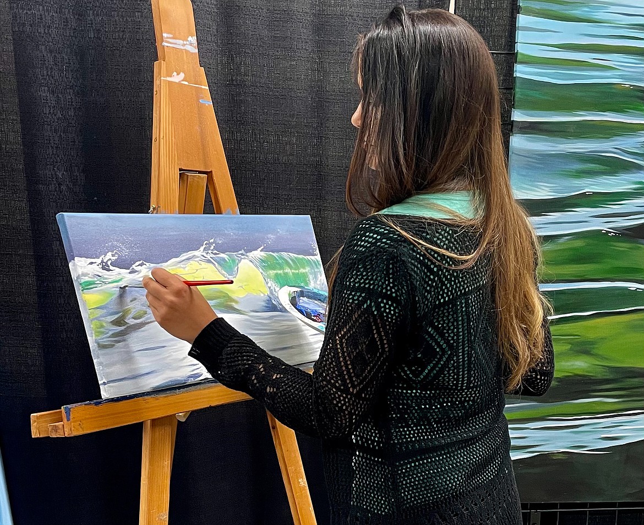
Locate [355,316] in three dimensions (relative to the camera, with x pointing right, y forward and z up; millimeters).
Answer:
(42, 660, -68)

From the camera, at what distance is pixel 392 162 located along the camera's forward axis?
2.37 feet

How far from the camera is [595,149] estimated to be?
161cm

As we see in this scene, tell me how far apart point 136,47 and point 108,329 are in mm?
847

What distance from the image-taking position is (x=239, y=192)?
5.13 feet

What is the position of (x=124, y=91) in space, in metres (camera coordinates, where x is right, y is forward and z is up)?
(-0.53, 1.42, 0.46)

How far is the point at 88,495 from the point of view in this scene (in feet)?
4.92

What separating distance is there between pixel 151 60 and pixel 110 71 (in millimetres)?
110

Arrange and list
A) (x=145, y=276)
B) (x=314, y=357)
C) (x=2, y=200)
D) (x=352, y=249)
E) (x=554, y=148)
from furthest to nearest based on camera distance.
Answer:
(x=554, y=148) → (x=2, y=200) → (x=314, y=357) → (x=145, y=276) → (x=352, y=249)

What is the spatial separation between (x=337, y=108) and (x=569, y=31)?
73 cm

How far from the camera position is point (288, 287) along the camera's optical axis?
3.84 ft

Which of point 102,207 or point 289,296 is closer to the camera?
point 289,296

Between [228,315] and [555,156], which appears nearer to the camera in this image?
[228,315]

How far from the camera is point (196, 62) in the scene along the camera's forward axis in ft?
3.71

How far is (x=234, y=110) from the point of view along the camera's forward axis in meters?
1.53

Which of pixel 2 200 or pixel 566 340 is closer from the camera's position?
pixel 2 200

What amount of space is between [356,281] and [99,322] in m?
0.52

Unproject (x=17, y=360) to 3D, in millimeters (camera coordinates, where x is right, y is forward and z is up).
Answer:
(-816, 1419, -264)

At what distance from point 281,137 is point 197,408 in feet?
2.80

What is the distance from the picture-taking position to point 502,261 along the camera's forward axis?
760mm

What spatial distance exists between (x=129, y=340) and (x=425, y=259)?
23.2 inches

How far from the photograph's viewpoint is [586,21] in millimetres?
1576

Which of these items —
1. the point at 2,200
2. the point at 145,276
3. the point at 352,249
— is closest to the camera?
the point at 352,249
